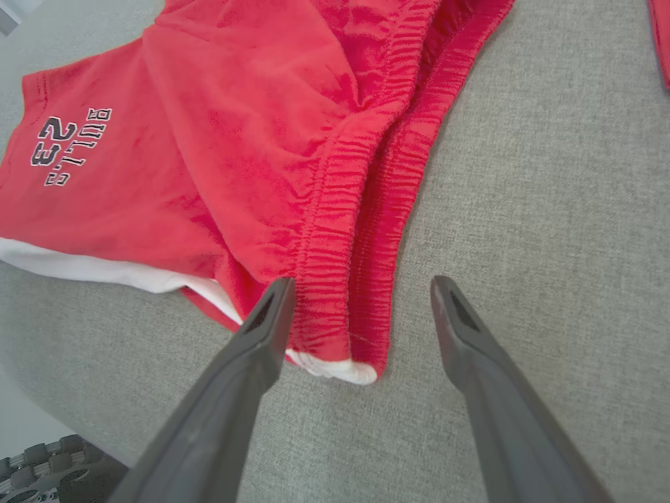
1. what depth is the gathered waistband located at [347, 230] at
0.118 metres
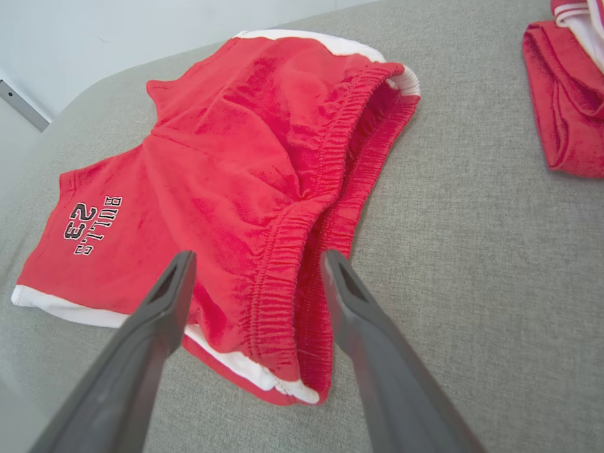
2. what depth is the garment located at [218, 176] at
0.200 metres
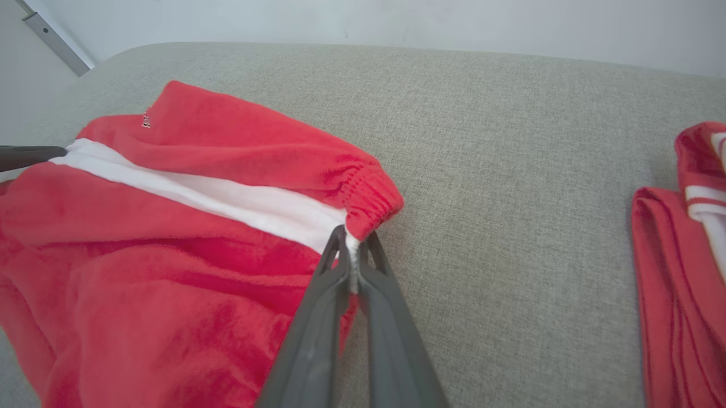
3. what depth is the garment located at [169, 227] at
0.151 metres
